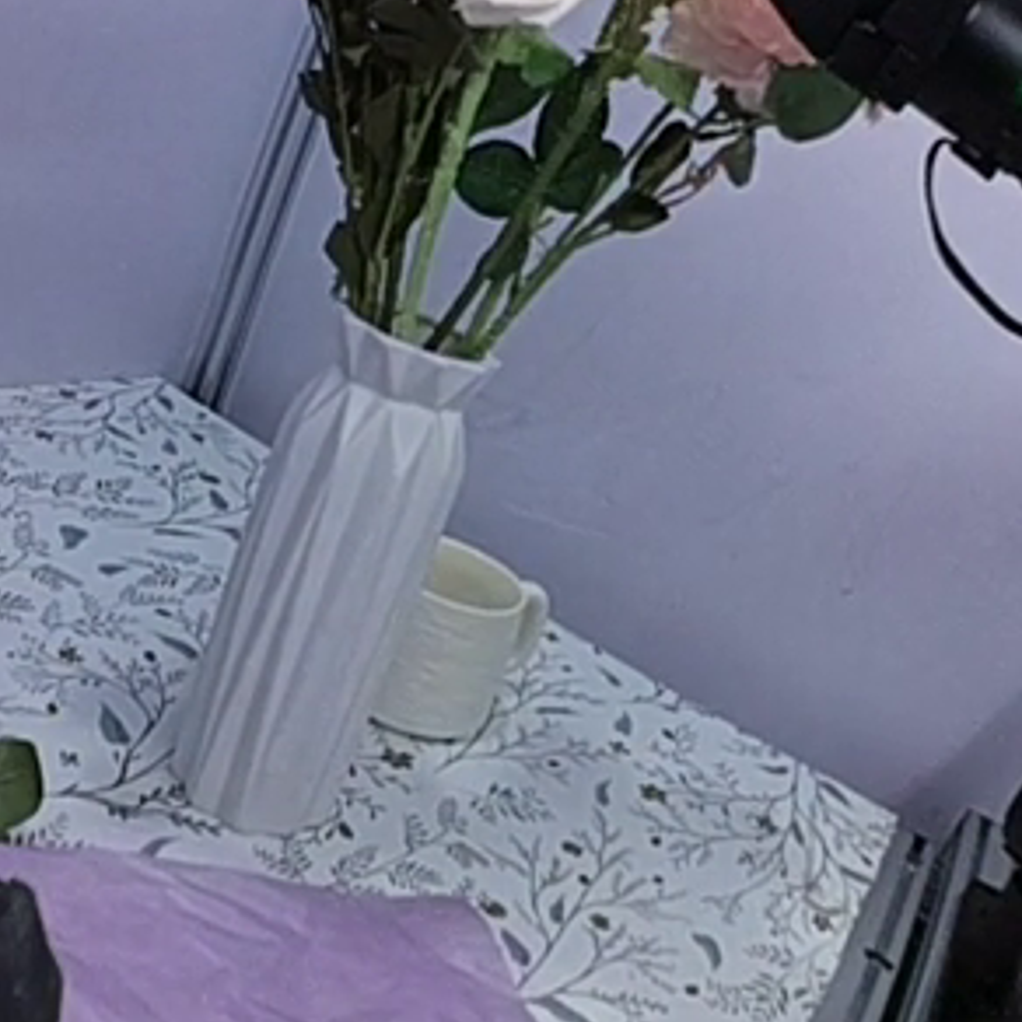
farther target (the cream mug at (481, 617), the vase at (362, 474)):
The cream mug
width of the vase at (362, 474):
7cm
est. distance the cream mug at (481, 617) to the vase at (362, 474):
19cm
